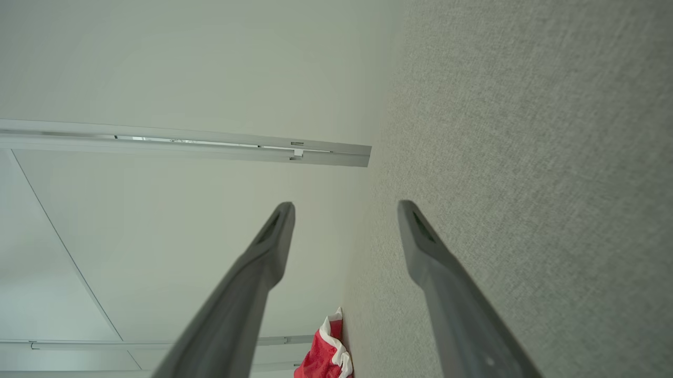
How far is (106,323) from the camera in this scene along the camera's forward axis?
1.02m

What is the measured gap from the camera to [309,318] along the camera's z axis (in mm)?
1209

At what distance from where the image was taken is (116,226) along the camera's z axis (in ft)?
2.64

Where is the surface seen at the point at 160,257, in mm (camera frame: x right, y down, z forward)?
(-615, 242, 899)

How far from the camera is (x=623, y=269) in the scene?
0.10 meters

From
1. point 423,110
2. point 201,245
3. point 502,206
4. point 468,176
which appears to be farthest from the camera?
point 201,245

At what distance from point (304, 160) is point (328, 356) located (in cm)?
49.7

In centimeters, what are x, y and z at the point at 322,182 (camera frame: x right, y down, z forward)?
(-3.9, -2.0, 81.5)

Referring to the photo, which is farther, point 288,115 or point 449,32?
point 288,115

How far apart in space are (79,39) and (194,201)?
0.47 m

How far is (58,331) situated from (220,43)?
1358 mm

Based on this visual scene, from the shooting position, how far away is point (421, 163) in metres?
0.24

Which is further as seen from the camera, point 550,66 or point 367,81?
point 367,81

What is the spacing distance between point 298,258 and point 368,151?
1.609 ft

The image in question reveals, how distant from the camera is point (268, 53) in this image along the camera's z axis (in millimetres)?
604

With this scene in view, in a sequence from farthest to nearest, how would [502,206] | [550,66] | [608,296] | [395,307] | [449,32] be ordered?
[395,307]
[449,32]
[502,206]
[550,66]
[608,296]

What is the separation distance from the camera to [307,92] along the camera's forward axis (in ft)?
2.18

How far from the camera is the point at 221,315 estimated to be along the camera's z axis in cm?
6.2

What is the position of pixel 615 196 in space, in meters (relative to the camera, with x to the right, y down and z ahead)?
(0.113, 0.003, 0.099)

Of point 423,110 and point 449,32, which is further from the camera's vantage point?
point 423,110

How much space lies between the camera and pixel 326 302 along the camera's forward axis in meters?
1.16

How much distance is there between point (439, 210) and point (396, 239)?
8.8cm

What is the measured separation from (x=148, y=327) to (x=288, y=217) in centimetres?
142.3
